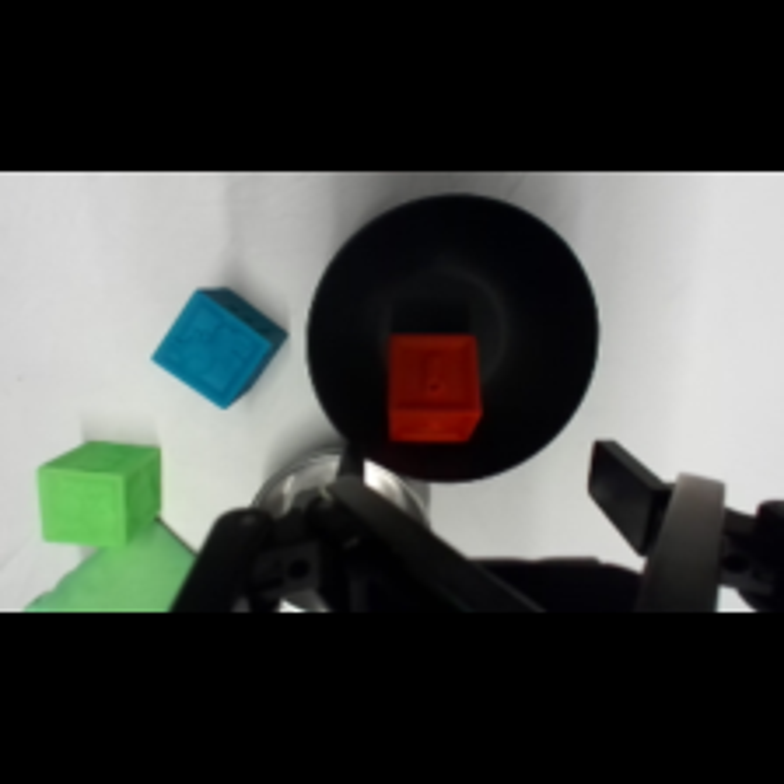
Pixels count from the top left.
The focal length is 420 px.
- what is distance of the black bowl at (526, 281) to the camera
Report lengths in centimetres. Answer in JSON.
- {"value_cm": 28.2}
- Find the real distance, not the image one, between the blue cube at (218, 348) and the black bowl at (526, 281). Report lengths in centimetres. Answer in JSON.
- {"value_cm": 20.4}
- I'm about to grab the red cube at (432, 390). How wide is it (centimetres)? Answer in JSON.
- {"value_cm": 5.3}
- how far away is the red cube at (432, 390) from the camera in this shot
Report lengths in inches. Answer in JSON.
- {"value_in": 10.2}
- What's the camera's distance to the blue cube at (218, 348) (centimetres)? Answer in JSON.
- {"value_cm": 26.4}
